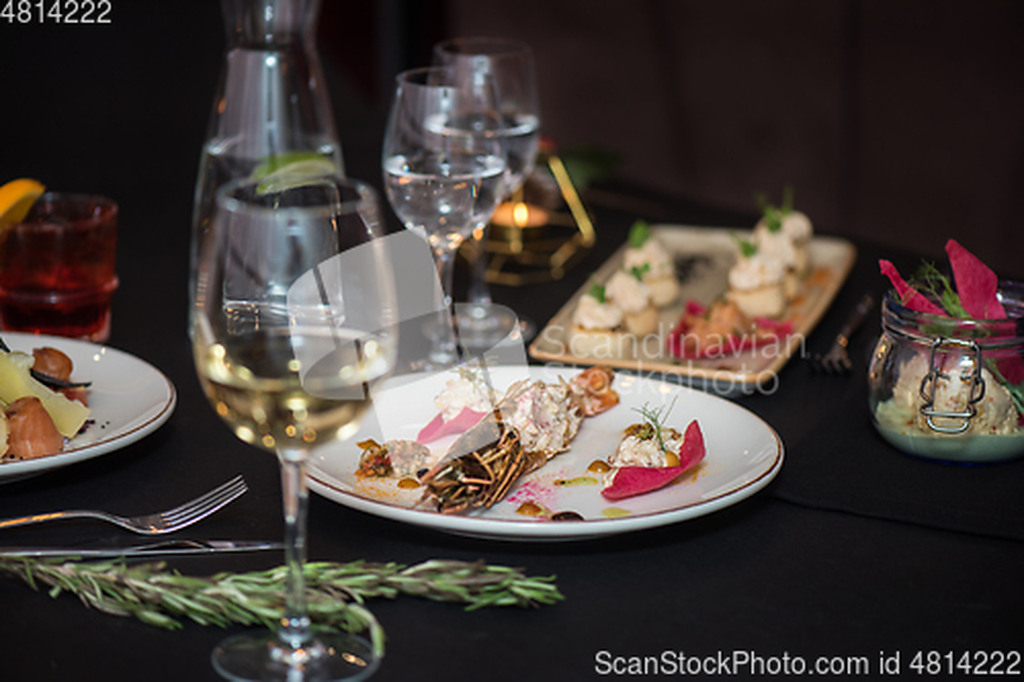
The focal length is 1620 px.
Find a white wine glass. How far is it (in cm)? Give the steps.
Location: (295, 369)
Endpoints: (291, 676), (295, 181)
Span in pixels = √((295 - 291)² + (676 - 181)²) = 495 px
Physical span ≈ 20.1 cm
Depth = focal length · physical span / span in pixels = 1620 · 20.1 / 495 = 65.8 cm
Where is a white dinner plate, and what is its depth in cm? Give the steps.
Location: (564, 474)
Endpoints: (310, 470), (781, 457)
Span in pixels = √((781 - 310)² + (470 - 457)²) = 471 px
Physical span ≈ 24.7 cm
Depth = focal length · physical span / span in pixels = 1620 · 24.7 / 471 = 85.0 cm
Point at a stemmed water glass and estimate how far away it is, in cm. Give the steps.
Location: (521, 160)
Endpoints: (492, 345), (500, 41)
Span in pixels = √((500 - 492)² + (345 - 41)²) = 304 px
Physical span ≈ 22.1 cm
Depth = focal length · physical span / span in pixels = 1620 · 22.1 / 304 = 117.8 cm
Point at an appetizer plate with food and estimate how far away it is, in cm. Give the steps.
Location: (545, 453)
Endpoints: (312, 457), (779, 449)
Span in pixels = √((779 - 312)² + (457 - 449)²) = 467 px
Physical span ≈ 24.8 cm
Depth = focal length · physical span / span in pixels = 1620 · 24.8 / 467 = 86.0 cm
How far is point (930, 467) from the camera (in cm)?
89.3
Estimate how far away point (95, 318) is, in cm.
106.7
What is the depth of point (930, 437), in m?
0.886
